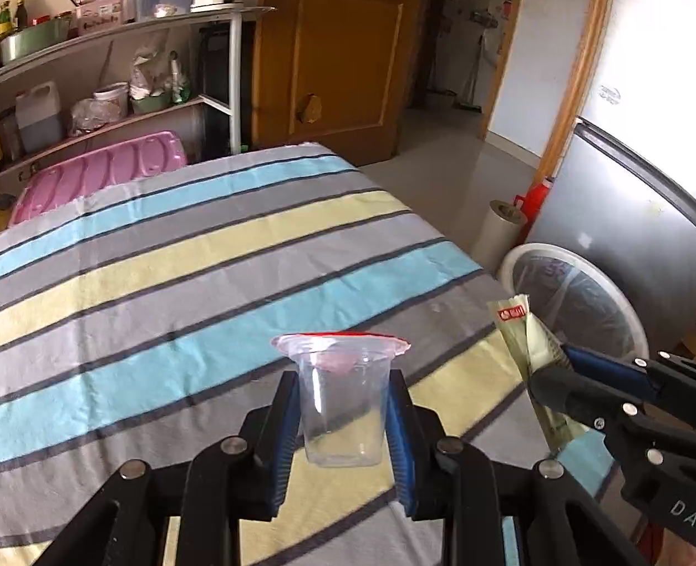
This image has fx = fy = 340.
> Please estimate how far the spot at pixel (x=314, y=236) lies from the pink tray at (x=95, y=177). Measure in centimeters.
80.1 cm
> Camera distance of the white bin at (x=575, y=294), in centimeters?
44.6 cm
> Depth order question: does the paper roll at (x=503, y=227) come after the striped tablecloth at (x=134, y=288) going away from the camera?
yes
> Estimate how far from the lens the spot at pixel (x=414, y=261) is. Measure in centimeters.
29.7 cm
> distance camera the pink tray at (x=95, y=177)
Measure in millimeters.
705 mm
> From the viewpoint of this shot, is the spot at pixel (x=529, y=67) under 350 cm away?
yes
